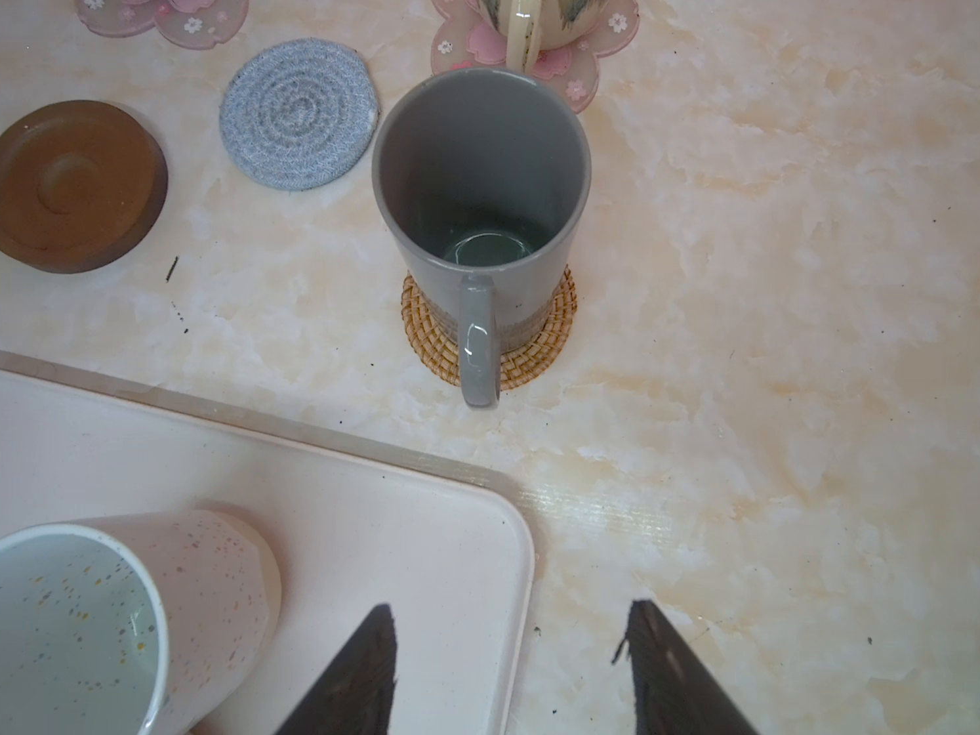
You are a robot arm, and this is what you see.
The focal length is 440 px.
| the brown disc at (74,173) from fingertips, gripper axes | 27.6 cm to the left, then 6.8 cm up, then 24.8 cm forward |
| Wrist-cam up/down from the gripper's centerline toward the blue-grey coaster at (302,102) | up |
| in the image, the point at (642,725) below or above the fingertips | below |
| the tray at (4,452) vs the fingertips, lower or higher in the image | higher |
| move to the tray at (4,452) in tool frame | 28.6 cm to the left, then 6.3 cm down, then 14.7 cm forward |
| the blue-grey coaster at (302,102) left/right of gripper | left |
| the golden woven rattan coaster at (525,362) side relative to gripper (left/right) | right |
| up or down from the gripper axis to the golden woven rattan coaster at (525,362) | down |
